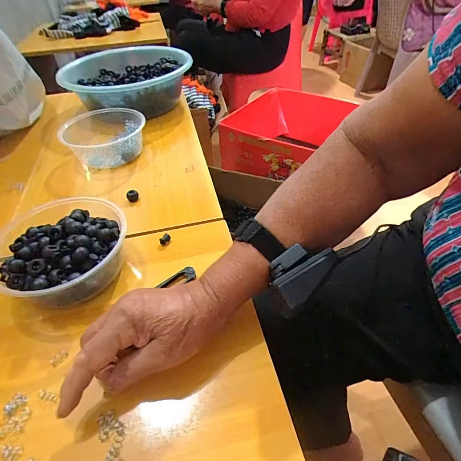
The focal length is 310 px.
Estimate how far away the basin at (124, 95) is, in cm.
69.0
